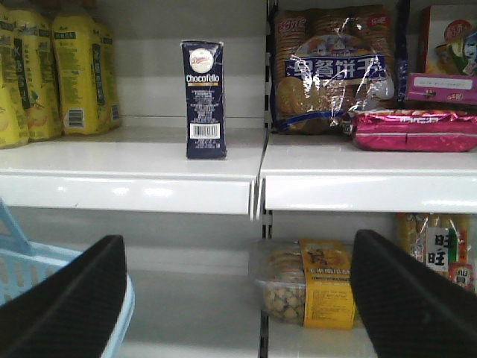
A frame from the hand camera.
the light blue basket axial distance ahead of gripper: 8.9 inches
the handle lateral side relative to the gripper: left
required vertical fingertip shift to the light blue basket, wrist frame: down 6.3 inches
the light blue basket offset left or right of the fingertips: left 8.5 inches
